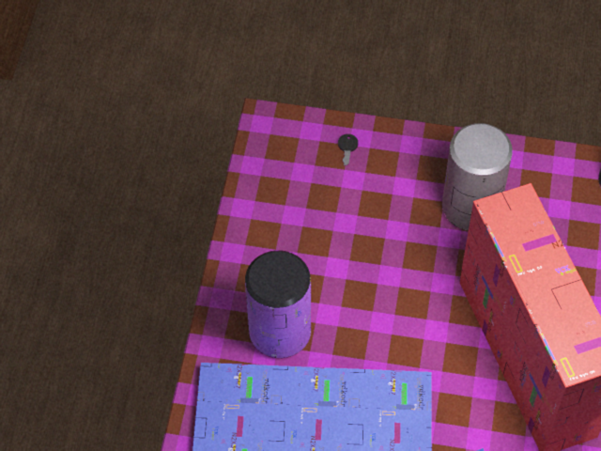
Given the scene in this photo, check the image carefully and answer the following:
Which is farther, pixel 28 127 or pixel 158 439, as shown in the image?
pixel 28 127

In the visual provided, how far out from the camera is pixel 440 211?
1662 mm

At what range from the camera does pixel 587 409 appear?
1.44m

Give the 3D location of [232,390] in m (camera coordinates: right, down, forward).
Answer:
(-0.071, 0.172, 1.538)

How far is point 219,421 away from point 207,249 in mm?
1194

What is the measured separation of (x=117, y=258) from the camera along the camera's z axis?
8.833 feet

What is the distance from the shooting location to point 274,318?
1.49m

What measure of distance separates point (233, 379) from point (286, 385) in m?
0.06

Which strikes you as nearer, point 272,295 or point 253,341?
point 272,295

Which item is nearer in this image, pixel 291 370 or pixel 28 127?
pixel 291 370

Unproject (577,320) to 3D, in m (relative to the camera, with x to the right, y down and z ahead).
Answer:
(0.262, 0.090, 1.399)

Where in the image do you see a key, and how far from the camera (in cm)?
(347, 146), 170.6 cm

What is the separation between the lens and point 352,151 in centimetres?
170.5

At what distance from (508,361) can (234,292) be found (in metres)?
0.31

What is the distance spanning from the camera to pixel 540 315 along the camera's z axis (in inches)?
55.23

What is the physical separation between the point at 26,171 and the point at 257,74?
48.9 cm

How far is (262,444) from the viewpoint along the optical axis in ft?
4.94

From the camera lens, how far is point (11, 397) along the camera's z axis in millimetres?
2550
